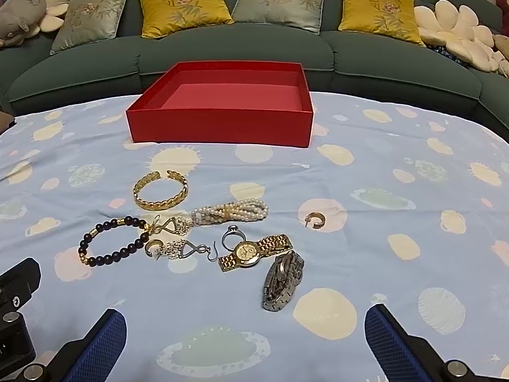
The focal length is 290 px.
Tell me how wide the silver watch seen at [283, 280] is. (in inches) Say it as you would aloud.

one inch

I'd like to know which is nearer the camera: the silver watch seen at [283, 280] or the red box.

the silver watch

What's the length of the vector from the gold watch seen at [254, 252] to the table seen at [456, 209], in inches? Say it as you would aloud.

ten inches

